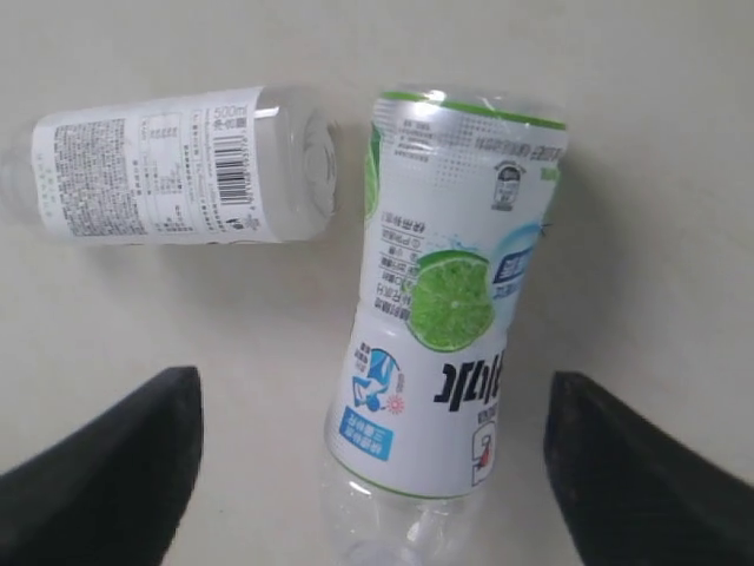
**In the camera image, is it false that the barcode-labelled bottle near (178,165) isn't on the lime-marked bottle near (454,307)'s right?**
No

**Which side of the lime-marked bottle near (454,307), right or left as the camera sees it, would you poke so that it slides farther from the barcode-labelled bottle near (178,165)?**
Left

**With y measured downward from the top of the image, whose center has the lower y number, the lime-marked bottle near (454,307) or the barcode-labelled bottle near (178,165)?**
The barcode-labelled bottle

